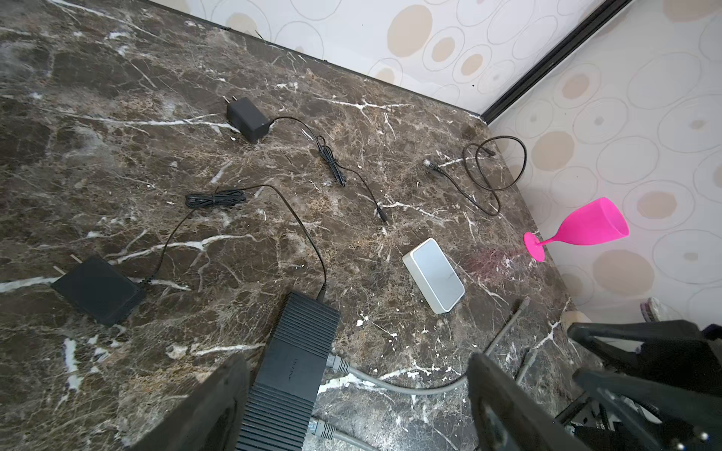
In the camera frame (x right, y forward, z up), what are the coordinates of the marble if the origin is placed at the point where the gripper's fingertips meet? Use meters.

(-0.302, 0.227, 0.231)

